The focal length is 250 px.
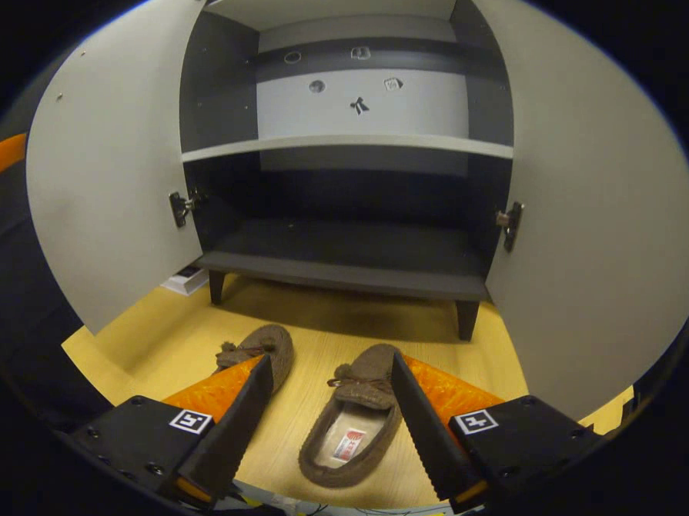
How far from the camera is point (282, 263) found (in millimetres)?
347

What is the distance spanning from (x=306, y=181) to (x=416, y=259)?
0.343 metres

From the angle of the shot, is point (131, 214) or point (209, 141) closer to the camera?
point (131, 214)

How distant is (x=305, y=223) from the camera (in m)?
0.495

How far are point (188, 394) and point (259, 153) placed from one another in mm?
581

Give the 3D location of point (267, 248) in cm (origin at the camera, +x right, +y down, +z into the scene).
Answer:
(-12.6, -1.7, 39.0)

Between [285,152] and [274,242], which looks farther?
[285,152]

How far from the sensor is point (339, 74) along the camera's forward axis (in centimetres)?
39.5

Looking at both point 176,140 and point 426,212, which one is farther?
point 426,212

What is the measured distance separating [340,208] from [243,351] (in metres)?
0.415

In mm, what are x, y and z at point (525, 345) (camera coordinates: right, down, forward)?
(162, 88, 161)

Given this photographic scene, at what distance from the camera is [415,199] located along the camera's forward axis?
514 mm

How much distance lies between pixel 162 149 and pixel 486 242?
19.59 inches

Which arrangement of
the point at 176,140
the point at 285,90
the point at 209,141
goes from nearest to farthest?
the point at 176,140
the point at 209,141
the point at 285,90

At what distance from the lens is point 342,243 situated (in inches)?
16.01

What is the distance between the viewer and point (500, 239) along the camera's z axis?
246mm

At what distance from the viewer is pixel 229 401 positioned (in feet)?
0.269

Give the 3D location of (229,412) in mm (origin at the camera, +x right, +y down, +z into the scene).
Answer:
(-46, 72, 73)

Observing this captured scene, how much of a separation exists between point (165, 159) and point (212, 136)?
0.133m

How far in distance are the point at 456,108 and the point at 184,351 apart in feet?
2.392

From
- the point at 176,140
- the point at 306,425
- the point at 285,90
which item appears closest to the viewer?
the point at 306,425

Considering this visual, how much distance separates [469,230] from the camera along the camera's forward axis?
0.412 metres

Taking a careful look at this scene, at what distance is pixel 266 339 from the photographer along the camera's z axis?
0.851ft
